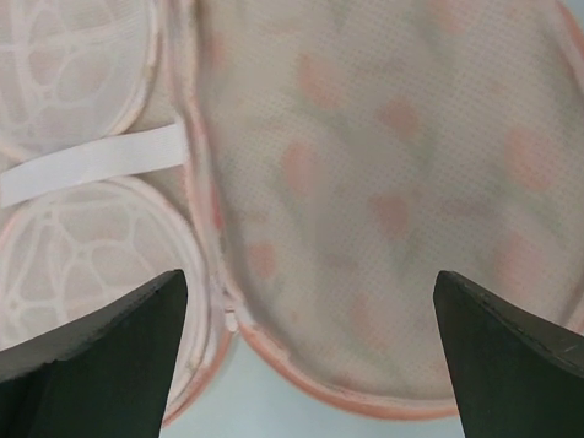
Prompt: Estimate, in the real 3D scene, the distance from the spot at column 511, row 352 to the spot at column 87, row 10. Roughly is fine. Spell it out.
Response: twenty-eight centimetres

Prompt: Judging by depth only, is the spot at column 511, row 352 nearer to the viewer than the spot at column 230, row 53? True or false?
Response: true

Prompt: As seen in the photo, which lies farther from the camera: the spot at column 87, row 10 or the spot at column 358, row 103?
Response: the spot at column 87, row 10

